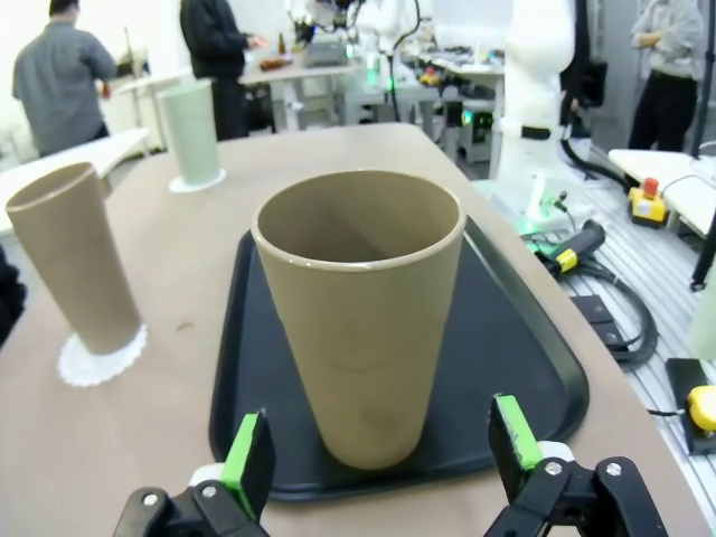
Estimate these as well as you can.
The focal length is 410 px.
From this camera angle, which side of the pale mint green tumbler @ (185, 103) should you search to find the tan cup @ (359, 246): left or right?
Right

If a gripper meant to grasp the rightmost of the tan cup @ (359, 246) or the pale mint green tumbler @ (185, 103) in the image slipped onto the other one, which did it end up grasping?
The pale mint green tumbler

